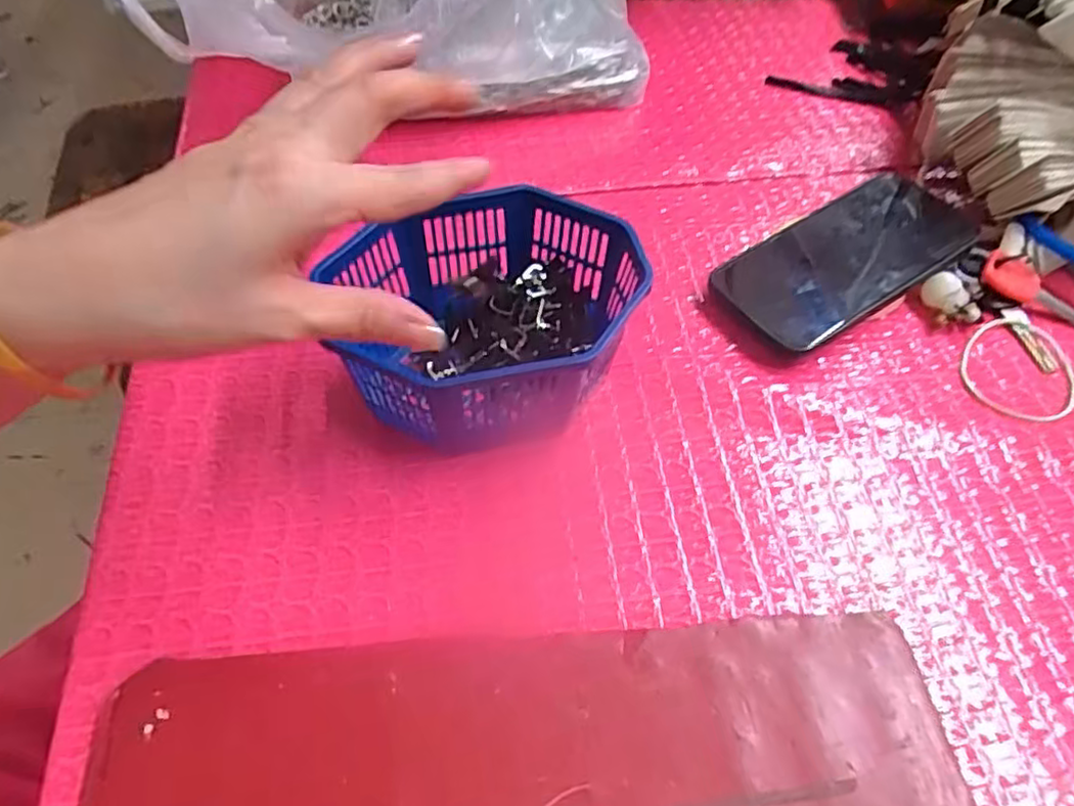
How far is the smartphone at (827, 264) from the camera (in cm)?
41.3
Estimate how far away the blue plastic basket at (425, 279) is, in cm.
34.6
